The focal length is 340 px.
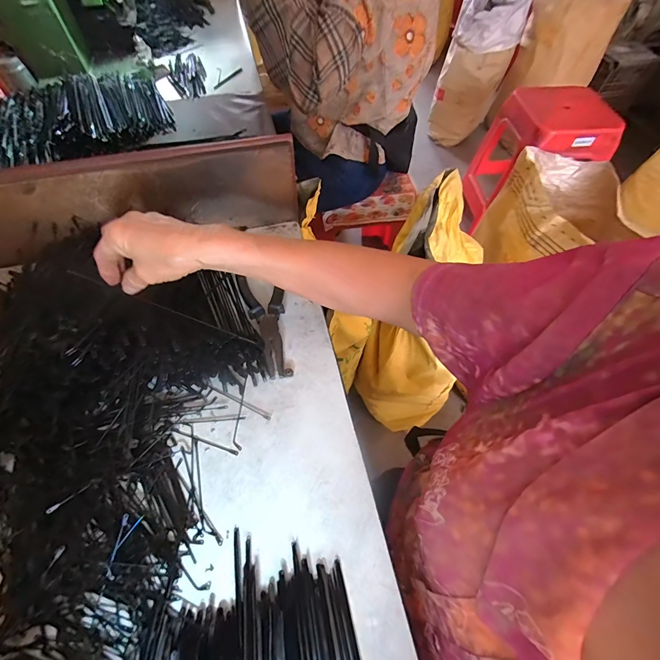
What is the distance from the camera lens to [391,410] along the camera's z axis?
1019 mm

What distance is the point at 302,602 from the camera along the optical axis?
0.27m

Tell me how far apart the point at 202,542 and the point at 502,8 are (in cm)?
214.5

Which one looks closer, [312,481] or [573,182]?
[312,481]

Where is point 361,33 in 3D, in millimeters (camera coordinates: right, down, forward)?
(50, -470, 534)

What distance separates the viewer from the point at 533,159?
2.522 ft

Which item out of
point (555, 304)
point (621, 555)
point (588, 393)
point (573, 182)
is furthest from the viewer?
point (573, 182)

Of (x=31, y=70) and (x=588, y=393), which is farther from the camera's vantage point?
(x=31, y=70)

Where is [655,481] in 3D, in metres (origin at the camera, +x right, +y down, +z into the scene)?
(0.135, 0.063, 0.140)

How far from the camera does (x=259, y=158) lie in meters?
0.40

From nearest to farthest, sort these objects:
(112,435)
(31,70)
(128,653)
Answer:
1. (128,653)
2. (112,435)
3. (31,70)

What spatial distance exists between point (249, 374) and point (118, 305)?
0.15 metres

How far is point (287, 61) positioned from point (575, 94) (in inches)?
47.41

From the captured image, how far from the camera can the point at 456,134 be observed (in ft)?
6.03

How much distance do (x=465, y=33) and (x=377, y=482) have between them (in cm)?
197.6

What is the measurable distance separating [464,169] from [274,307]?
184.1 centimetres

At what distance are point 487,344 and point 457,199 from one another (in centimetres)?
66.3

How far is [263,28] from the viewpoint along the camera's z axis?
1.664 ft

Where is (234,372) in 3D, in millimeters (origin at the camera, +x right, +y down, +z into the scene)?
(-103, 46, 364)

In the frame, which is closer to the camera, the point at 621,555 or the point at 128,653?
the point at 621,555

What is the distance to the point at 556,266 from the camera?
8.21 inches

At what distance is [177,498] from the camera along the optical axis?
30.8 cm

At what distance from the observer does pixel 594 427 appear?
0.560ft
